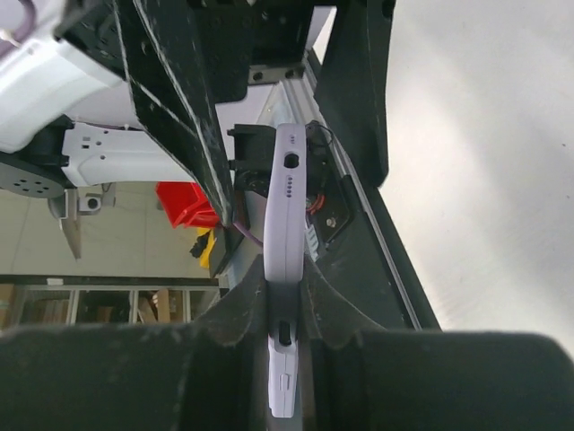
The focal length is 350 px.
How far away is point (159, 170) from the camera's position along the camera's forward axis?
0.431 metres

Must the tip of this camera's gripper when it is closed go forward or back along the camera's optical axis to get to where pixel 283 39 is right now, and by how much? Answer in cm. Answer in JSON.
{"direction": "forward", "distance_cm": 4.5}

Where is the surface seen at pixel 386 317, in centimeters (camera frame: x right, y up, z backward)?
(10.9, -10.7, -38.7)

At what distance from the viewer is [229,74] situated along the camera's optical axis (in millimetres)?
177

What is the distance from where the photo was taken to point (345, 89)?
0.177 metres

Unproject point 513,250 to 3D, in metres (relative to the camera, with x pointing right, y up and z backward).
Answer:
(0.177, -0.024, -0.273)

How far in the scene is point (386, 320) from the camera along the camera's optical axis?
38.6 centimetres

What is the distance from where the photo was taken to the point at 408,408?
3.0 centimetres

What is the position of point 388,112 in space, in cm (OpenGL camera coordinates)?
(12.1, 12.9, -41.8)

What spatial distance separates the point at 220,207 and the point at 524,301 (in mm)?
247

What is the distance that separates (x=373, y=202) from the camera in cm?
42.8

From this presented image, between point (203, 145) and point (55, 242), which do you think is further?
point (55, 242)

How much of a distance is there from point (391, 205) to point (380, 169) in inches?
9.64

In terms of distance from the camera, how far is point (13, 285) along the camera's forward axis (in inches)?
98.63

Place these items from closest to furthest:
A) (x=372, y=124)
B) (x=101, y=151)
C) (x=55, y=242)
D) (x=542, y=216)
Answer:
1. (x=372, y=124)
2. (x=542, y=216)
3. (x=101, y=151)
4. (x=55, y=242)

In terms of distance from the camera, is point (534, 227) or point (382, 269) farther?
point (382, 269)

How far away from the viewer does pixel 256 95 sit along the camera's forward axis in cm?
77.3

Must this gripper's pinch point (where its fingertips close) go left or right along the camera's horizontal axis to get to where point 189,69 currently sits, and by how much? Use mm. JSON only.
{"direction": "left", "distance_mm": 35}

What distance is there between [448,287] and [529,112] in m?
0.160

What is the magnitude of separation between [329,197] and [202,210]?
0.398 meters

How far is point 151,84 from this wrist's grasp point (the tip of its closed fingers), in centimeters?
9.7

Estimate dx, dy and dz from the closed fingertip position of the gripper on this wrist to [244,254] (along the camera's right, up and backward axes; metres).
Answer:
(-0.098, -0.060, -0.646)

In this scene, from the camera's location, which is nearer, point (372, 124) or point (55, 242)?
point (372, 124)

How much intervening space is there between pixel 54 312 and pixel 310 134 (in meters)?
2.821

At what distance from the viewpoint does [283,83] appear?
0.700 meters

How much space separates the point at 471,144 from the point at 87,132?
0.409 metres

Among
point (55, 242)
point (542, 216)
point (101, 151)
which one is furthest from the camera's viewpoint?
point (55, 242)
